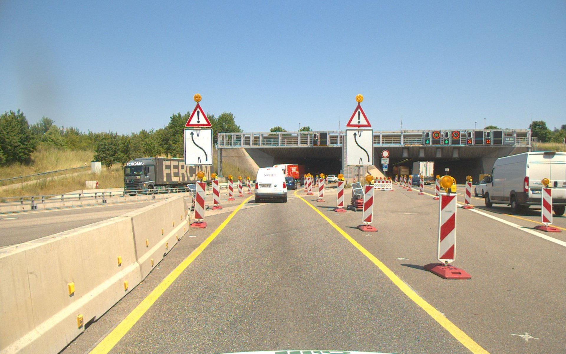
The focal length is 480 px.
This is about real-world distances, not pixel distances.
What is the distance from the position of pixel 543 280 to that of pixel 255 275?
4.43 metres

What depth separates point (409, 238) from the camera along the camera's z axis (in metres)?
12.2

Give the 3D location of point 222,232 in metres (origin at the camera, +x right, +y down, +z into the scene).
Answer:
(-1.77, 1.51, 12.86)

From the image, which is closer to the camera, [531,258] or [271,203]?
[531,258]

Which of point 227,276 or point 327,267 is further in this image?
point 327,267

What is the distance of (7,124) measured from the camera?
222ft

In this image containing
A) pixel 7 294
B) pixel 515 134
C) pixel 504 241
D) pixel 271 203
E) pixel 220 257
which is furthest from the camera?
pixel 515 134

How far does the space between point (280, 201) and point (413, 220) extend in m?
10.6

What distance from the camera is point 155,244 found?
811 cm

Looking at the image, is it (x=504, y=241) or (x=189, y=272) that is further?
(x=504, y=241)

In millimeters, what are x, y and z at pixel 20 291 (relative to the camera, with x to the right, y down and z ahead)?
(-2001, 836, 3567)

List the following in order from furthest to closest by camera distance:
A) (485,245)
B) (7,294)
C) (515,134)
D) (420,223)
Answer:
(515,134)
(420,223)
(485,245)
(7,294)

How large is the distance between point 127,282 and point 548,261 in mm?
7569

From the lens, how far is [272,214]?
61.3 feet

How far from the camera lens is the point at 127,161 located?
2752 inches

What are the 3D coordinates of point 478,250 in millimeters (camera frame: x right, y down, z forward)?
(4112, 1572, 10278)

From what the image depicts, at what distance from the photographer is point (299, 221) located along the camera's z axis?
16.2 m

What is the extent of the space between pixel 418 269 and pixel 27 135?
253 feet

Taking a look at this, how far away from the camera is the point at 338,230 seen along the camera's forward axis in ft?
44.4

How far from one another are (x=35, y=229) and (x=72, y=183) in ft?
149

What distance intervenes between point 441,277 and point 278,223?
8.38 m

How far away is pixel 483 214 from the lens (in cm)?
1958

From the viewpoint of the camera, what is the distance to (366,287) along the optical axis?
6.87m
